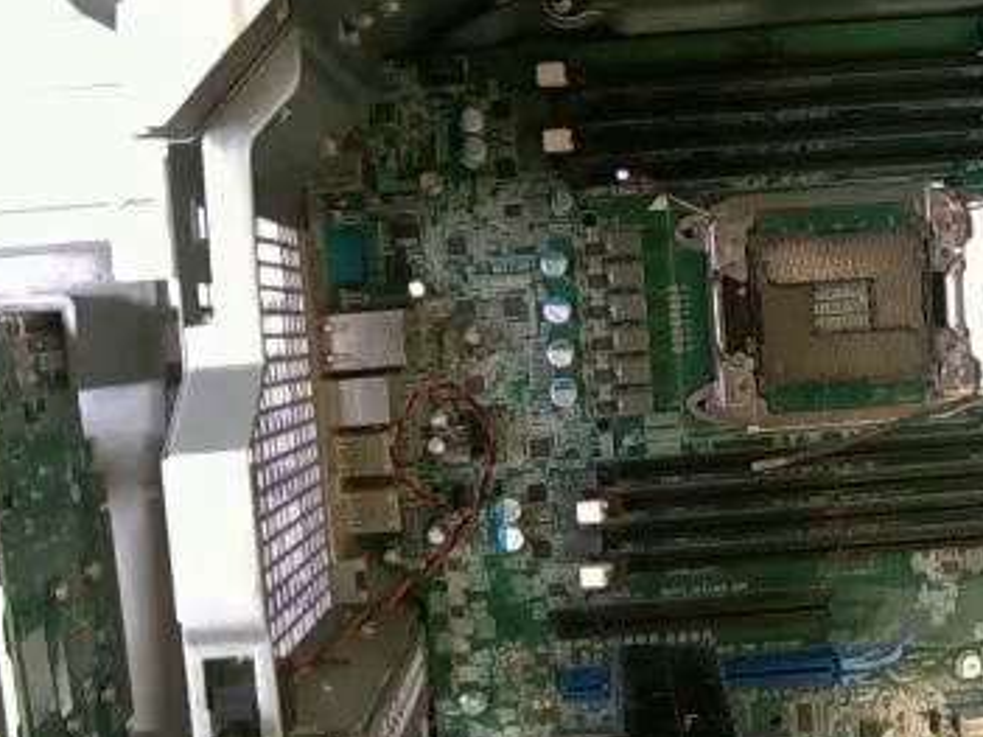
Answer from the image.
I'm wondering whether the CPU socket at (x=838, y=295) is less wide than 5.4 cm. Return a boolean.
false
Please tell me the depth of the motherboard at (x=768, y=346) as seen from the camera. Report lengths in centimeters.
Roughly 35.5 cm from the viewpoint.
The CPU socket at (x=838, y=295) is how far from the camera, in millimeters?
Roughly 355 mm from the viewpoint.
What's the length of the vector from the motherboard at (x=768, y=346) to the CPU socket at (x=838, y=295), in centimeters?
Close to 2.8 cm.
